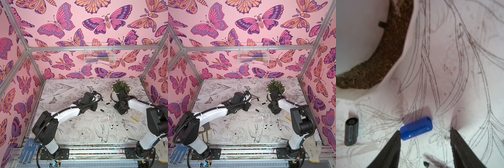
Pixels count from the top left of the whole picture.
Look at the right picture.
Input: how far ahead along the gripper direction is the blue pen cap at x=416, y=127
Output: Roughly 6 mm.
